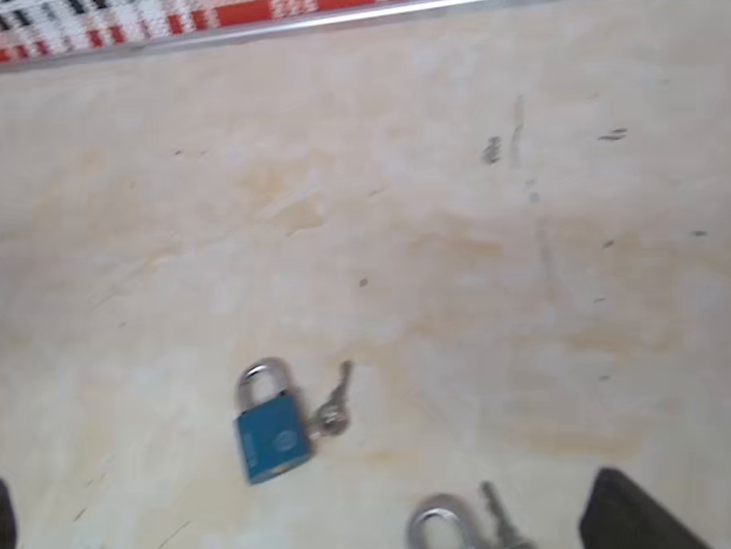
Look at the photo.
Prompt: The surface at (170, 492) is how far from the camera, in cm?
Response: 34.9 cm

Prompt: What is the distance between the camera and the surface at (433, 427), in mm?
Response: 337 mm

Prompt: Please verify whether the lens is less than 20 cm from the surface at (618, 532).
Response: Yep

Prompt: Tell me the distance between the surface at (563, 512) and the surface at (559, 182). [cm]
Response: 18.4 cm

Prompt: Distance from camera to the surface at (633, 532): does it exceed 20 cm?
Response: Nope

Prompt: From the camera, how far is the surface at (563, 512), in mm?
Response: 308 mm

